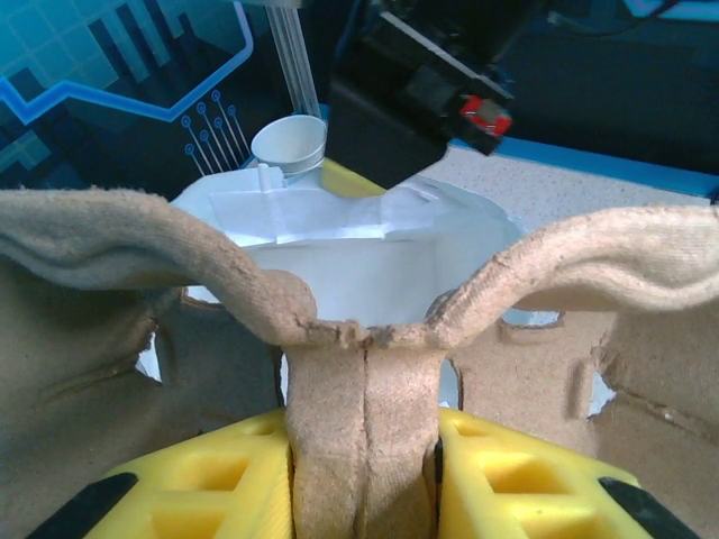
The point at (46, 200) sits 6.4 cm from the camera.
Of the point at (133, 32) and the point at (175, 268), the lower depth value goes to the point at (175, 268).
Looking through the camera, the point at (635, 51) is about 56.6 cm away.
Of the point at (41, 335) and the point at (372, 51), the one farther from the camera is the point at (372, 51).
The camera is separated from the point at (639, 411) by 10.9 cm.
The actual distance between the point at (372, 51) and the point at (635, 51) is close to 57.7 cm.
